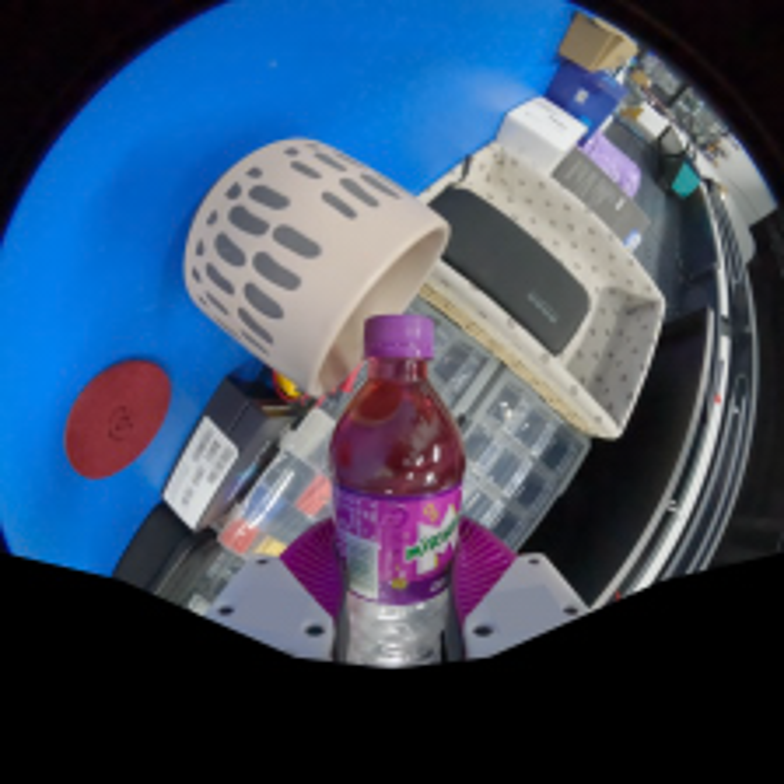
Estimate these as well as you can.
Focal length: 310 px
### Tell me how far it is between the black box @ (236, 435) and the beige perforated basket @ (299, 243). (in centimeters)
18.1

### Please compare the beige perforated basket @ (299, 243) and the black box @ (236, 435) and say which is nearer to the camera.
beige perforated basket

